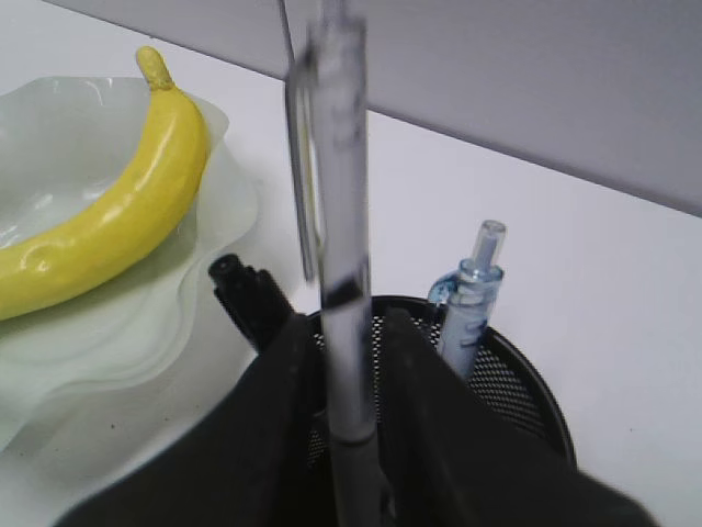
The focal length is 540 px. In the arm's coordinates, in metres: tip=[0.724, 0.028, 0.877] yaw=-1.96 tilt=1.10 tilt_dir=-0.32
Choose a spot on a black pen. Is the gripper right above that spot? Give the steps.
Black pen: at (247, 287)
Going straight down, the gripper lands at: (348, 357)
Error right in the picture: about -0.023 m
Error up in the picture: about 0.016 m
Picture right, in the arm's axes = (cos(yaw), sin(yaw)) = (cos(-1.96), sin(-1.96)) = (-0.379, -0.925)
Picture up, in the arm's axes = (-sin(yaw), cos(yaw)) = (0.925, -0.379)
Move = error right * picture right + error up * picture up = -0.023 * (-0.379, -0.925) + 0.016 * (0.925, -0.379) = (0.024, 0.015) m
New position = tip + move = (0.724, 0.028) + (0.024, 0.015) = (0.748, 0.043) m
Length of the move = sqrt(0.024^2 + 0.015^2) = 0.028 m
Lined up (within 0.02 m)? 0.028 >= 0.02, so no
